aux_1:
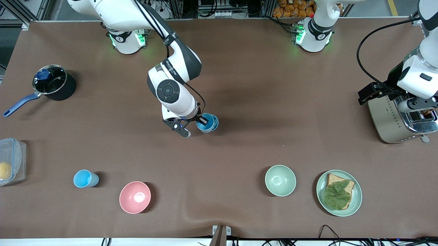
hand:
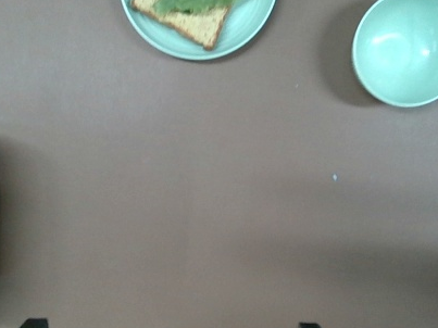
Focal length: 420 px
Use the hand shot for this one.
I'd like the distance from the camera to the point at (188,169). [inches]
22.7 inches.
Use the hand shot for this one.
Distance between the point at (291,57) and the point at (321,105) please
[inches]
2.9 inches.
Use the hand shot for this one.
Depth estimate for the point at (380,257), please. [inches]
23.2 inches.
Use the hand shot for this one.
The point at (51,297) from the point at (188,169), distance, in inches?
10.8 inches.
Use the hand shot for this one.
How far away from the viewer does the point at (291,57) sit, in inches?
22.2 inches.
